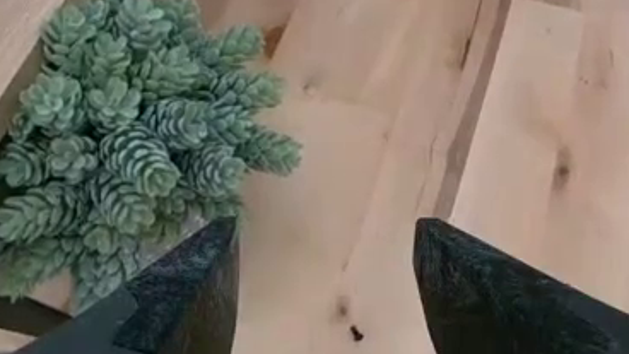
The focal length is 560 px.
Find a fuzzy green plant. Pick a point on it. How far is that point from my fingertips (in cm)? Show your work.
Where the fingertips would meet: pixel (332, 244), depth ≈ 11.0 cm
Fuzzy green plant: pixel (134, 144), depth ≈ 19.1 cm
Forward = object depth - fingertip depth = 19.1 - 11.0 = 8.1 cm
Right of the fingertips ≈ -6.1 cm
Down from the fingertips ≈ -2.0 cm
Straight-line distance = √(forward² + right² + down²) = √(8.1² + (-6.1)² + (-2.0)²) = 10.3 cm
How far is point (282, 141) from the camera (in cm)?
23.6
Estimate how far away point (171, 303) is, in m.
0.069
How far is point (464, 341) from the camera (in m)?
0.084
